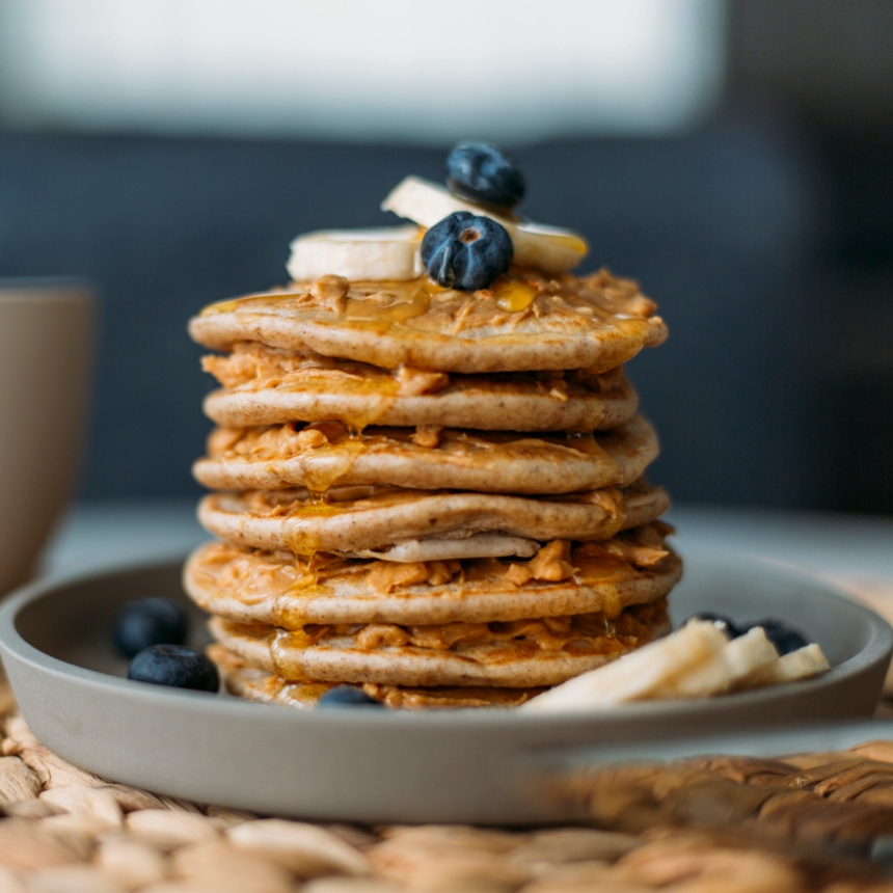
By real-world size, the winner out of the blueberry seen at (174, 668) and the top pancake seen at (447, 322) is the top pancake.
Measured end to end, the pancake seen at (432, 583) is approximately 9.4 centimetres.
